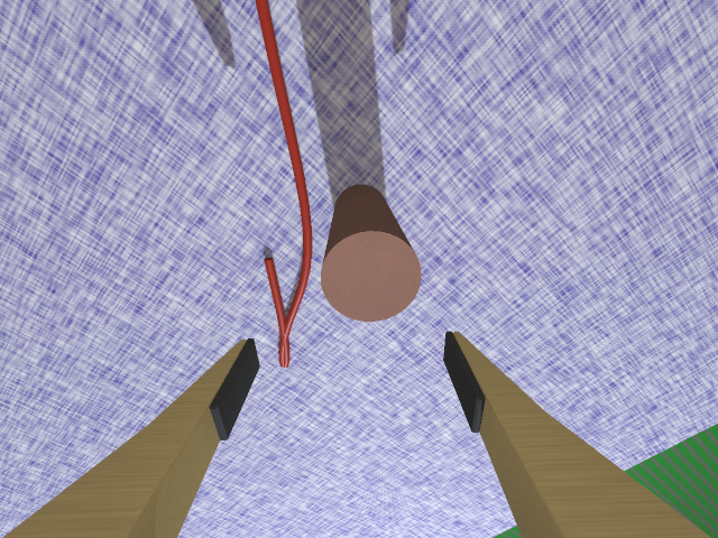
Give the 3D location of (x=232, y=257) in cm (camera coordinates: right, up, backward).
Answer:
(-7.0, 0.7, -16.0)

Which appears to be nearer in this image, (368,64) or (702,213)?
(368,64)

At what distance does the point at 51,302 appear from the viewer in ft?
0.552

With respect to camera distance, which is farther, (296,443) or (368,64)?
(296,443)

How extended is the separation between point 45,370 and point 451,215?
27.2 centimetres

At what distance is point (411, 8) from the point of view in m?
0.118

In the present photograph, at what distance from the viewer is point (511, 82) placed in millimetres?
130

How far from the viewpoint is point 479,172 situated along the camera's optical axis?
5.72 inches

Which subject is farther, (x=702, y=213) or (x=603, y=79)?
(x=702, y=213)

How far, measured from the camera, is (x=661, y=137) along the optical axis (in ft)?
0.463

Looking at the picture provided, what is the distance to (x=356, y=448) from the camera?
23.1 cm

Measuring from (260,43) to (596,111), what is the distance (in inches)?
6.05

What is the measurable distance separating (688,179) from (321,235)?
0.192 meters

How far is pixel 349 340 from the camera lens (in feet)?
0.610

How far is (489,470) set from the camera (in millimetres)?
247

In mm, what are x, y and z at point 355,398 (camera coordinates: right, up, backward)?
(-3, -93, -208)

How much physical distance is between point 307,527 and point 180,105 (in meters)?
0.352

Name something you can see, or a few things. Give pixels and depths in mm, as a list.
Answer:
- cylinder [368, 258]: 77 mm
